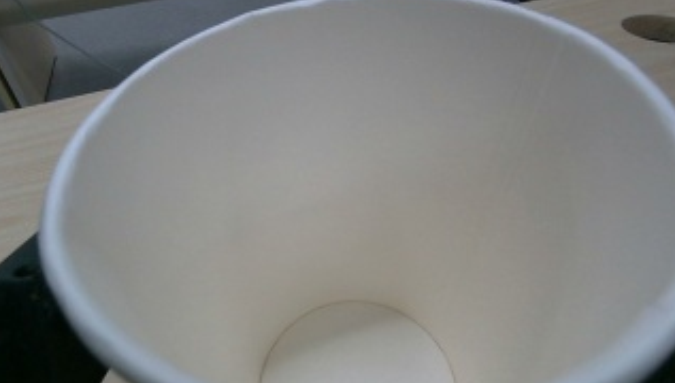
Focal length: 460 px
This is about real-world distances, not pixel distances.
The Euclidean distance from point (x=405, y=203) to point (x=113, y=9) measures 2314 mm.
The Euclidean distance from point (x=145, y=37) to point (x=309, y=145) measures 1969 mm.
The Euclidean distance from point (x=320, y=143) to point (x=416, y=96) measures 27 mm.
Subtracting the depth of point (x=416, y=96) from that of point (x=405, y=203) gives 26 mm.
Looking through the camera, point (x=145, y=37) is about 1814 mm away.
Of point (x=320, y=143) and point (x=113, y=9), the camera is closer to point (x=320, y=143).
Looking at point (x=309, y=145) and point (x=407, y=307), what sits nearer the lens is point (x=309, y=145).
